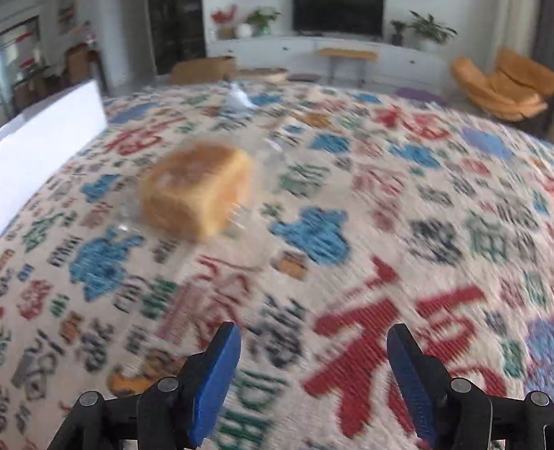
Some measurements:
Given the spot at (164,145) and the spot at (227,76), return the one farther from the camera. spot at (227,76)
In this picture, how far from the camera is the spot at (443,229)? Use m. 0.202
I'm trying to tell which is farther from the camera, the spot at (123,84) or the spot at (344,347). spot at (123,84)
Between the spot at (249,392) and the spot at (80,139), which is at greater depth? spot at (80,139)
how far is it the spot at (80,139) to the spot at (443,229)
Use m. 0.529
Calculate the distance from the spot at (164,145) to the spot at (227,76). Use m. 2.615
